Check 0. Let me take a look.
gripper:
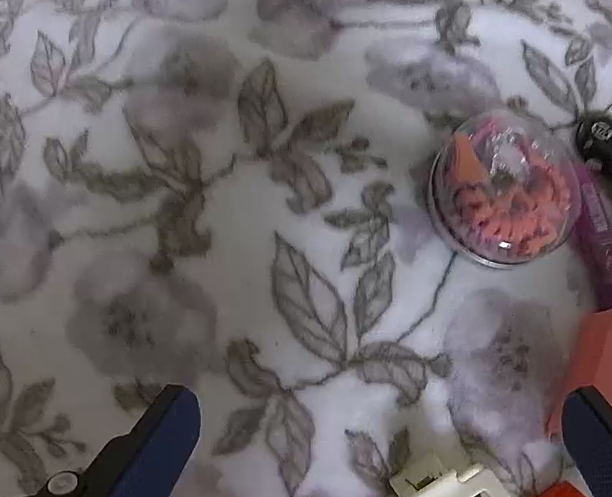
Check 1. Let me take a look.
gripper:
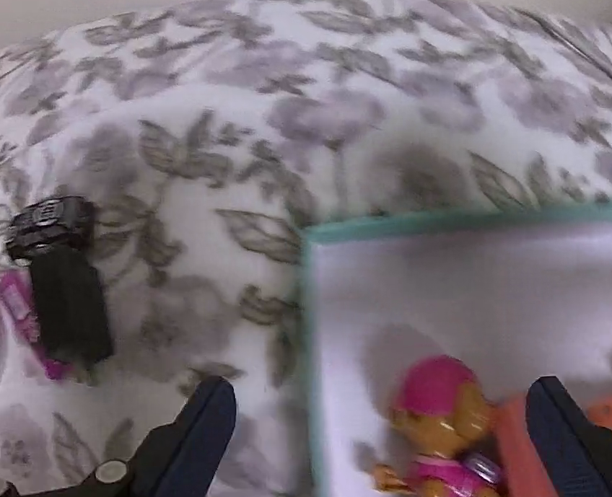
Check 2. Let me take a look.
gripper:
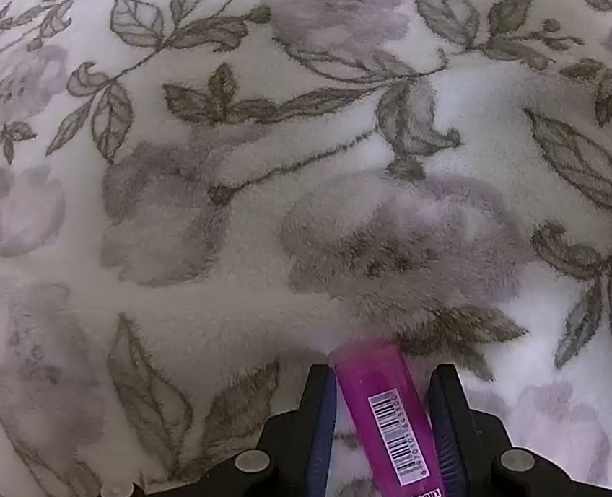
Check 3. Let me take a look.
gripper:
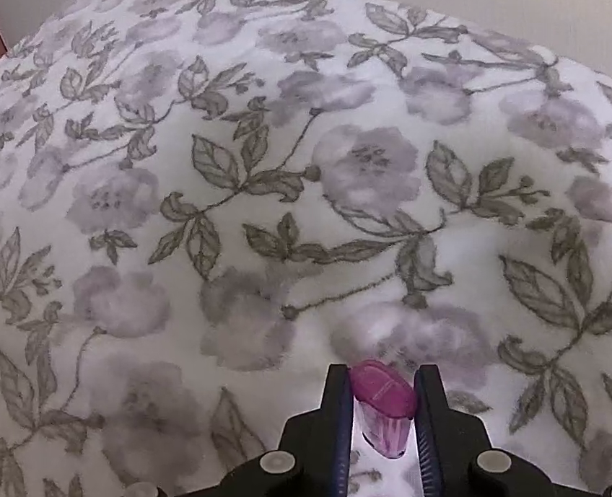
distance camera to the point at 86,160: 0.30 m.
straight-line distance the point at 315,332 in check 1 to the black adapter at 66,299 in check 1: 0.12 m.
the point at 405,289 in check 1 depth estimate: 0.22 m.
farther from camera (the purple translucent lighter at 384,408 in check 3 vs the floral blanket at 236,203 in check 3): The floral blanket.
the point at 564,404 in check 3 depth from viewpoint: 0.18 m.
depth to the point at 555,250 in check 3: 0.22 m.
